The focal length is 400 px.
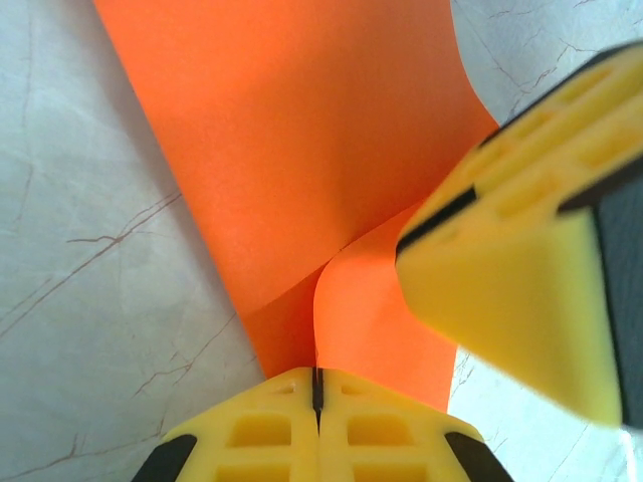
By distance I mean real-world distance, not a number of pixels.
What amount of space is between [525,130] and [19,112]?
3.85 inches

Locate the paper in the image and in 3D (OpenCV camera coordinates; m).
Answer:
[301,151], at (-0.003, -0.021, 0.089)

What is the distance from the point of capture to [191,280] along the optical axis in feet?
0.26

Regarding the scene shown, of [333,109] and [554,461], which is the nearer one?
[333,109]

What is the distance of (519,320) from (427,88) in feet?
0.24

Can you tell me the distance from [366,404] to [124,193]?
2.32 inches

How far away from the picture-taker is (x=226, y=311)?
0.277 feet

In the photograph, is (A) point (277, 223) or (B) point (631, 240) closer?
(B) point (631, 240)

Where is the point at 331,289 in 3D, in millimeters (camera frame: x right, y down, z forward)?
(4, 11, 95)

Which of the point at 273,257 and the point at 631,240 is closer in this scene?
the point at 631,240

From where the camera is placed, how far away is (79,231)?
0.228 ft

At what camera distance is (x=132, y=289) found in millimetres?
75

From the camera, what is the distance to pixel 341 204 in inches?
3.78

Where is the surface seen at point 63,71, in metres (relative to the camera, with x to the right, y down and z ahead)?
(-0.043, -0.029, 0.067)

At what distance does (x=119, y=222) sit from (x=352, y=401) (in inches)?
2.13

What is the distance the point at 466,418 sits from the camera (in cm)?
12.9

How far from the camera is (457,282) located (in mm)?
68

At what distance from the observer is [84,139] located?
69 mm
